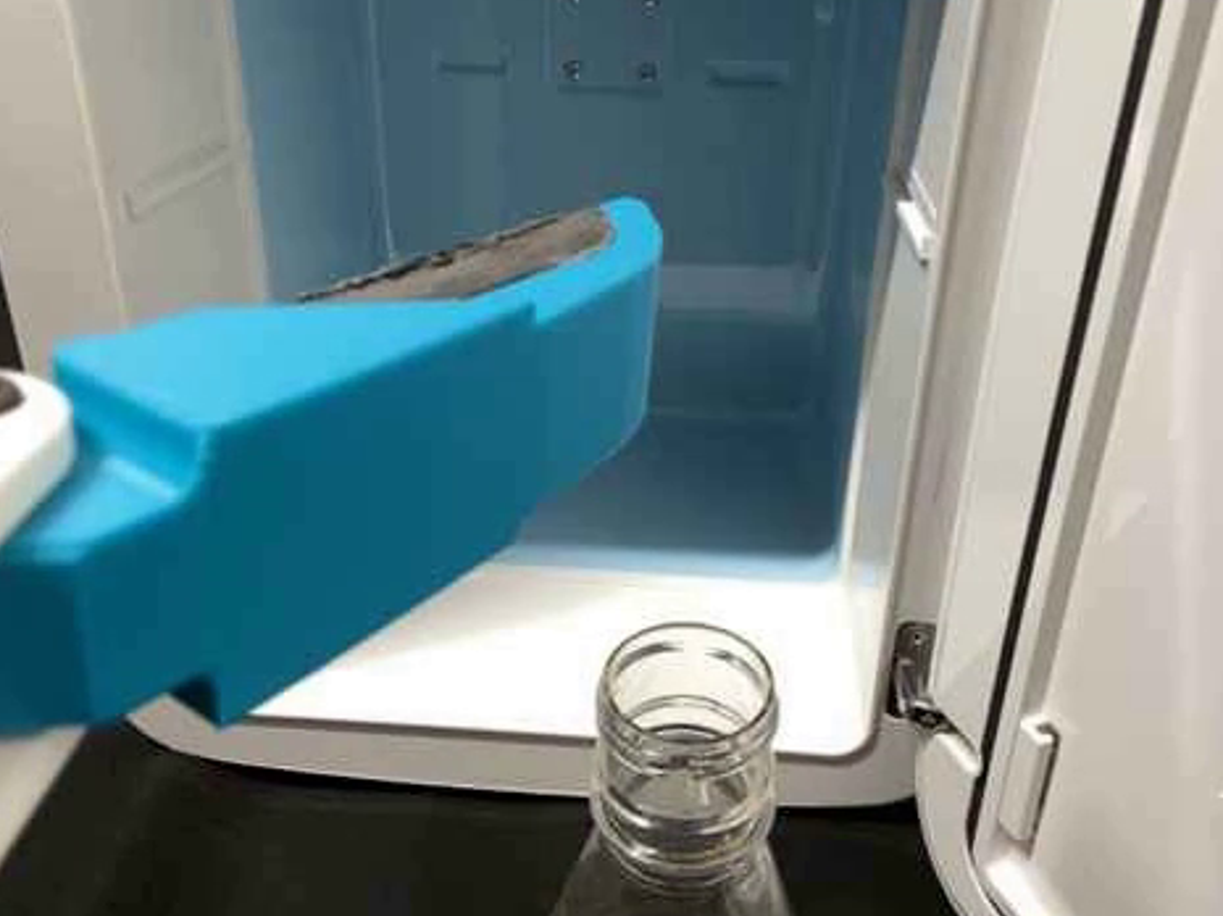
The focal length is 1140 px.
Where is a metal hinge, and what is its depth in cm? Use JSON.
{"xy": [911, 651], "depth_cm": 33.3}
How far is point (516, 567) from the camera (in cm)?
44.4
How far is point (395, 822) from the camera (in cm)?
37.7
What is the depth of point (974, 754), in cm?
31.5
